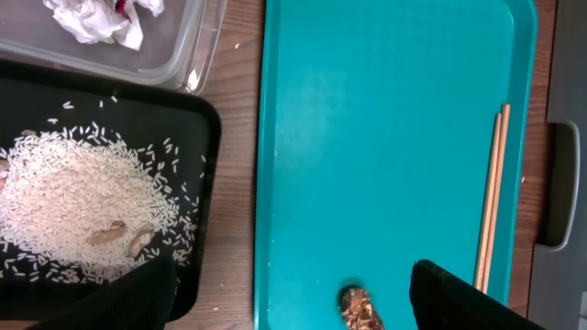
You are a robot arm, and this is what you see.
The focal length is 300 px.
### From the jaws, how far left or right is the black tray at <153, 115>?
left: 4.8 inches

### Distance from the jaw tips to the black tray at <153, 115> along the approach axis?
7.2 inches

